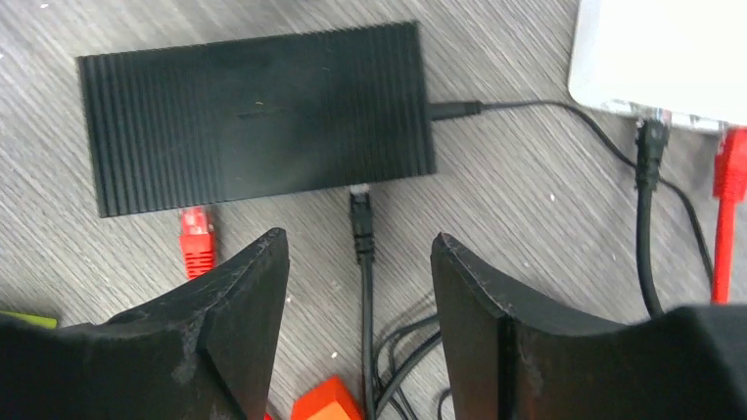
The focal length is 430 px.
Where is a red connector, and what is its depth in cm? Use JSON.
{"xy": [198, 236], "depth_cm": 18.1}
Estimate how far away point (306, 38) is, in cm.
17.2
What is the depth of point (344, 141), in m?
0.174
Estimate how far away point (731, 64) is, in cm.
18.3
